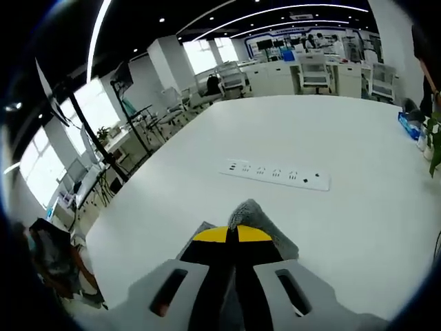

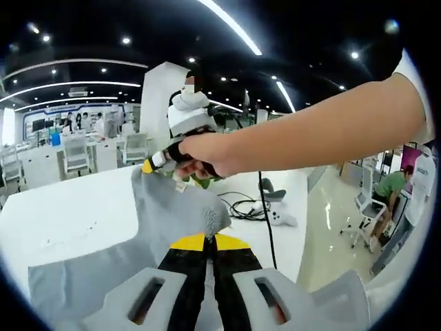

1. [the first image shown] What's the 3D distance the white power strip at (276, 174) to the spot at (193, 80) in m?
4.47 metres
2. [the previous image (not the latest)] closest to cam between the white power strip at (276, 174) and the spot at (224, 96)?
the white power strip at (276, 174)
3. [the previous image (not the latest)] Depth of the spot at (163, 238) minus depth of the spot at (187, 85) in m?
-3.43 metres
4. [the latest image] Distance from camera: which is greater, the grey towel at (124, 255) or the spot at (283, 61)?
the spot at (283, 61)
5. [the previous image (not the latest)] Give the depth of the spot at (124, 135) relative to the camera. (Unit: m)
1.64 metres
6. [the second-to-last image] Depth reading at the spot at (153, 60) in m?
3.14 metres
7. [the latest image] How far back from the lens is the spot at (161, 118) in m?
2.99 metres
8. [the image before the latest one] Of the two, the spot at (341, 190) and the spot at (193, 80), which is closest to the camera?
the spot at (341, 190)
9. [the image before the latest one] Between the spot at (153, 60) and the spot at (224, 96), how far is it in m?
2.95 metres
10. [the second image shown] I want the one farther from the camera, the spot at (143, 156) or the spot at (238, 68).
the spot at (238, 68)
